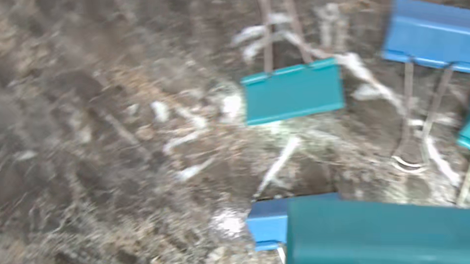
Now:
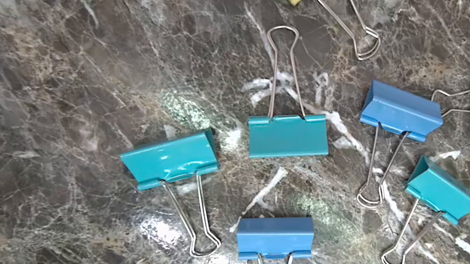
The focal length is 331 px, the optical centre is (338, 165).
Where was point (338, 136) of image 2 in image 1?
[358, 84]
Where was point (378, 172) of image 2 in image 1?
[417, 125]
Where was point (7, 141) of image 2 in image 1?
[6, 143]
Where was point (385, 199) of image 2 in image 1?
[432, 160]
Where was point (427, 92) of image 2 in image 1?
out of view
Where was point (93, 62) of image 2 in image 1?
[69, 42]
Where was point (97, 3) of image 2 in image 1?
out of view
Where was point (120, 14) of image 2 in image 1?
out of view
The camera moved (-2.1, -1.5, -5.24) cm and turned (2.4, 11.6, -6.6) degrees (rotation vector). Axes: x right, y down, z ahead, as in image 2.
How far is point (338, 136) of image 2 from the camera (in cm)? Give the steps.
Match in image 1: (358, 84)
Lens distortion: small
Corrected for the turn = (358, 84) rotated by (-2.4, -11.6, 6.6) degrees = (299, 97)
Disparity in x = 299 - 338 = -39 px
Pixels from centre = 299 - 338 = -39 px
Depth = (focal length · move right - pixels from centre · move ahead) / disparity = (331 · (-2.1) - (-39) · (-5.24)) / (-39) = (-695.1 - 204.36) / (-39) = -899.46 / (-39) = 23.1 cm
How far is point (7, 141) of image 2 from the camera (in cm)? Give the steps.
Match in image 1: (6, 143)
Lens distortion: small
Corrected for the turn = (6, 143) rotated by (-2.4, -11.6, 6.6) degrees = (-157, 100)
Disparity in x = -157 - 7 = -164 px
Pixels from centre = -157 - 338 = -495 px
Depth = (focal length · move right - pixels from centre · move ahead) / disparity = (331 · (-2.1) - (-495) · (-5.24)) / (-164) = (-695.1 - 2593.8) / (-164) = -3288.9 / (-164) = 20.1 cm
